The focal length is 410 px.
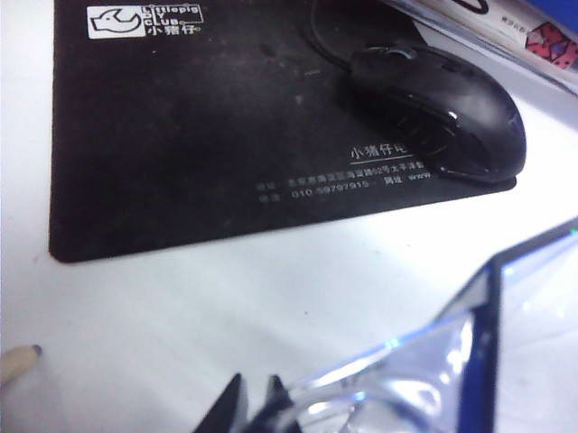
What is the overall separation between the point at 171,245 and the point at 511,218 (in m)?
0.184

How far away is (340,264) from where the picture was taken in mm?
199

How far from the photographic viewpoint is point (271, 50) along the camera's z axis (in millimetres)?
277

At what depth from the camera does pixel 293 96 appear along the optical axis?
0.842 feet

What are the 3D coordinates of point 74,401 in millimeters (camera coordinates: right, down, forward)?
(-82, 68, 152)

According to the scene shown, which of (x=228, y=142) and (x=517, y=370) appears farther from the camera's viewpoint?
(x=228, y=142)

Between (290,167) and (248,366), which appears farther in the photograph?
(290,167)

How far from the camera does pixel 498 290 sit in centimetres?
20.4

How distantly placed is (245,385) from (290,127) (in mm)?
144

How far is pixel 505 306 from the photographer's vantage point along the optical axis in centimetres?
20.0

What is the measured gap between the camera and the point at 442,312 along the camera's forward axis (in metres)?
0.194

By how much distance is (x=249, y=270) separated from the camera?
0.624 feet

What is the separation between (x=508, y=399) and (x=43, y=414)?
18.5 cm

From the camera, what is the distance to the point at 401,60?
0.240 metres

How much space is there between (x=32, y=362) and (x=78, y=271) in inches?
1.52

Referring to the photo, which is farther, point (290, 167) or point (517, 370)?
point (290, 167)

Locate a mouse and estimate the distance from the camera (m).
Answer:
(442, 109), 0.223 m

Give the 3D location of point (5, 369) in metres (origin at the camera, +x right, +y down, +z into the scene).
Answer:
(-0.109, 0.057, 0.154)
